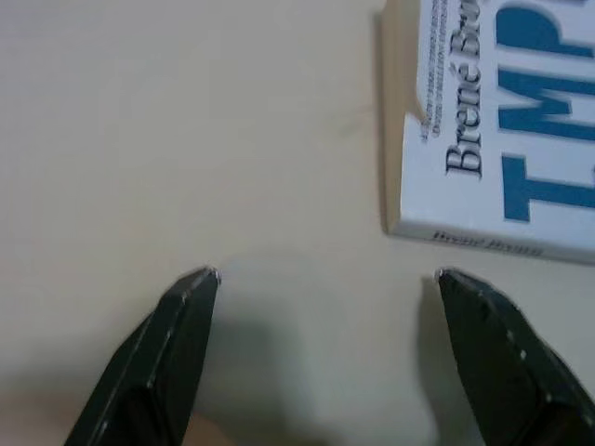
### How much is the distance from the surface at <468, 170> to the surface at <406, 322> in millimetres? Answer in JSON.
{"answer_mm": 51}

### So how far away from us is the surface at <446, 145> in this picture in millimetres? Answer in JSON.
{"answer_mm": 121}

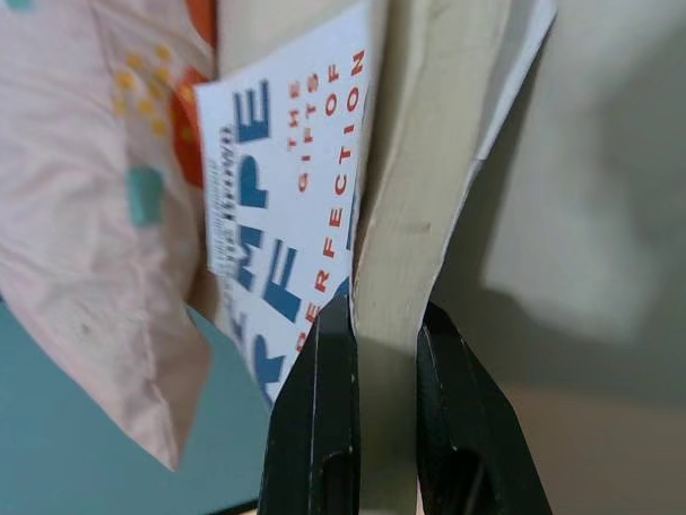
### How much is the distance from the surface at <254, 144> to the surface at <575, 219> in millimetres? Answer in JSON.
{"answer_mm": 144}

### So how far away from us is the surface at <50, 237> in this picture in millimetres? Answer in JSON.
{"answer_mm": 278}

